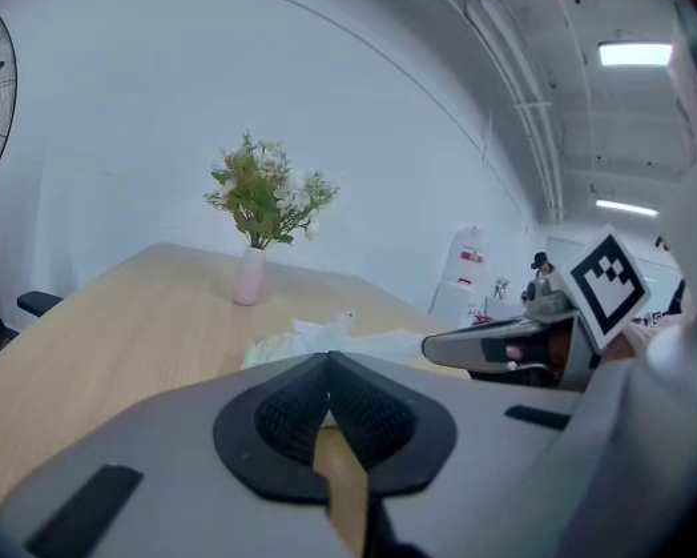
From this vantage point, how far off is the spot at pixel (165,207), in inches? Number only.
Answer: 21.9
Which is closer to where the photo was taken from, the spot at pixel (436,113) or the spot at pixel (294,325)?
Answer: spot at pixel (294,325)
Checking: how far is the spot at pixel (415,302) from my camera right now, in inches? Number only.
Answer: 60.9
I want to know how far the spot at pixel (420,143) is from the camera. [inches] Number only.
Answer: 44.3
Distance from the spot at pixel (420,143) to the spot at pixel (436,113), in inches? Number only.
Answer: 13.8
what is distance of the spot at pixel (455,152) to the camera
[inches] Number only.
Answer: 53.1
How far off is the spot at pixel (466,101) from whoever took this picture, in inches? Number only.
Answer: 51.1
